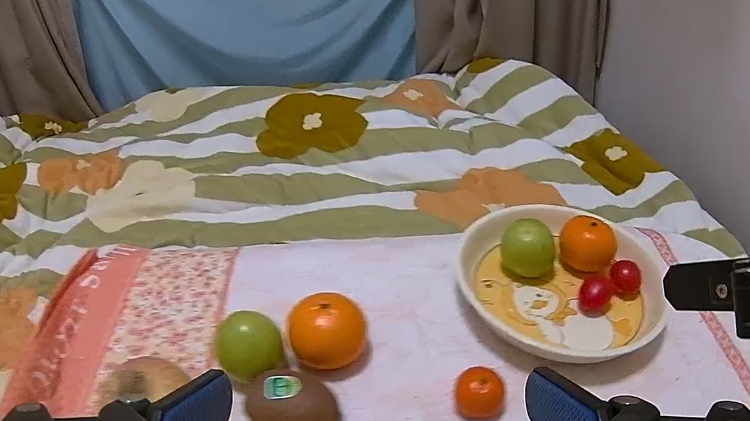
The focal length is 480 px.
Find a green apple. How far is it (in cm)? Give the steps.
Pixel: (529, 245)
Edge pixels: (527, 218), (527, 277)
Apparent span = 277 - 218 = 59 px
True span ≈ 5.2 cm
Depth = focal length * true span / apparent span = 480 * 5.2 / 59 = 42.3 cm
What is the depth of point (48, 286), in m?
0.729
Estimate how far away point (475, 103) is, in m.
1.213
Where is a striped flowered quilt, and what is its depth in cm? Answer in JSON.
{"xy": [419, 156], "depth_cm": 92.7}
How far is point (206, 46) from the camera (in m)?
1.392
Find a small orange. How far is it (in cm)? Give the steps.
Pixel: (323, 322)
Edge pixels: (288, 331), (365, 331)
Apparent span = 365 - 288 = 77 px
True span ≈ 5.7 cm
Depth = focal length * true span / apparent span = 480 * 5.7 / 77 = 35.5 cm
